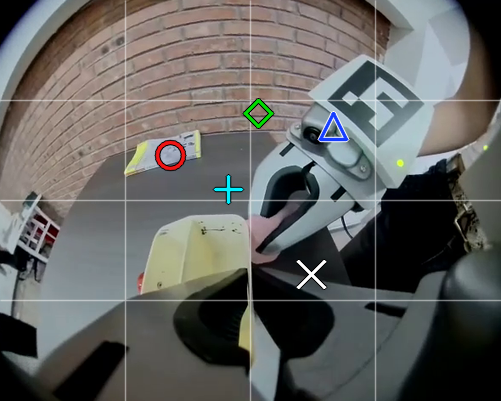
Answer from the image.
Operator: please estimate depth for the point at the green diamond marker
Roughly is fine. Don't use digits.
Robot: forty-seven centimetres
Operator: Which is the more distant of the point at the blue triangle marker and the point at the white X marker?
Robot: the point at the white X marker
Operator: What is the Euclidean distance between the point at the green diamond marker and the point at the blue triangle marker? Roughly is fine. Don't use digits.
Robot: fifty centimetres
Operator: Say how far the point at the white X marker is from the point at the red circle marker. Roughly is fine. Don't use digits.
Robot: forty-eight centimetres
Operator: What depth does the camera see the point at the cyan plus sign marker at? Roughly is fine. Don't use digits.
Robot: twenty-nine centimetres
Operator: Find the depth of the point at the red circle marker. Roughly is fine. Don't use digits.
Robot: thirty-six centimetres
